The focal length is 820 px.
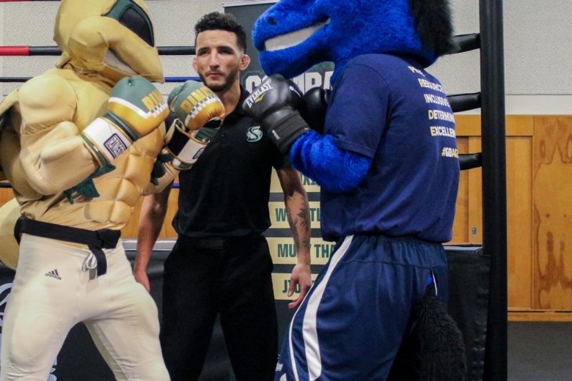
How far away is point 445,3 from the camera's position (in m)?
2.34

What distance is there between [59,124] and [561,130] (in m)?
7.58

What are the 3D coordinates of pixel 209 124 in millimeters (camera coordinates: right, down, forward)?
(-226, -195, 2390)

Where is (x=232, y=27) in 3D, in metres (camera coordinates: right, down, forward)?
(-0.19, -0.57, 2.83)

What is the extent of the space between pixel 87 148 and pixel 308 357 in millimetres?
777

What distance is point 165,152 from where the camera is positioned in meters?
2.50

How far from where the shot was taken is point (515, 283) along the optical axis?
8776mm

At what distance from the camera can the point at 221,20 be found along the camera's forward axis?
283cm

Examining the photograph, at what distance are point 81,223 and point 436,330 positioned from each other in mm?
991

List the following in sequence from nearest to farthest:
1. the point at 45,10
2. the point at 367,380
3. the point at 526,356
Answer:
the point at 367,380, the point at 526,356, the point at 45,10

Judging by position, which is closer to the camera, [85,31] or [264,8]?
[85,31]

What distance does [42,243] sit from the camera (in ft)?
7.20

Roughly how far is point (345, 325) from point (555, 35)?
754 cm

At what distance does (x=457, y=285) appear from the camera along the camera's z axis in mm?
3688

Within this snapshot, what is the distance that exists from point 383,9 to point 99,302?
1123 mm

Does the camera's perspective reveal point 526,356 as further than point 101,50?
Yes

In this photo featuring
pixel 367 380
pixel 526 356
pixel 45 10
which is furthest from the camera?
pixel 45 10

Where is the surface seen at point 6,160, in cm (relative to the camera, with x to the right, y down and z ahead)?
(-82, -9, 236)

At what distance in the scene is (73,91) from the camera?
7.27ft

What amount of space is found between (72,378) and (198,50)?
1.78m

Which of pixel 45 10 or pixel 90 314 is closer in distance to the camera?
pixel 90 314

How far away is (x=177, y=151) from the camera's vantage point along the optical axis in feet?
8.06

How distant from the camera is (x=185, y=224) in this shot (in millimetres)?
2799
